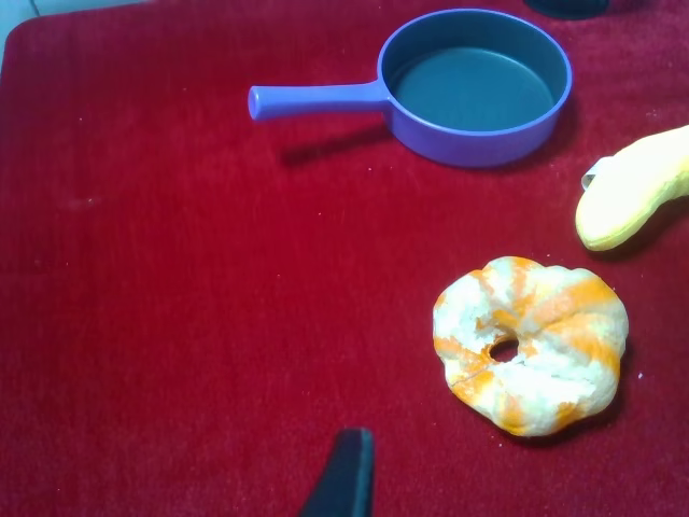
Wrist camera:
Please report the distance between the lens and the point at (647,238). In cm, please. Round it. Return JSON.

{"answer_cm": 44}

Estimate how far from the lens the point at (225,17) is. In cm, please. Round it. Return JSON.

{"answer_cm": 58}

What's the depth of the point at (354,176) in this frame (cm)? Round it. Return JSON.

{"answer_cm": 47}

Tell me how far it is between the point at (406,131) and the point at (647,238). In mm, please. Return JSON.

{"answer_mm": 179}

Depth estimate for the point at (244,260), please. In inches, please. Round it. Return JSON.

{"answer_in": 17}

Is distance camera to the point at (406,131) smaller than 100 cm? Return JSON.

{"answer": true}

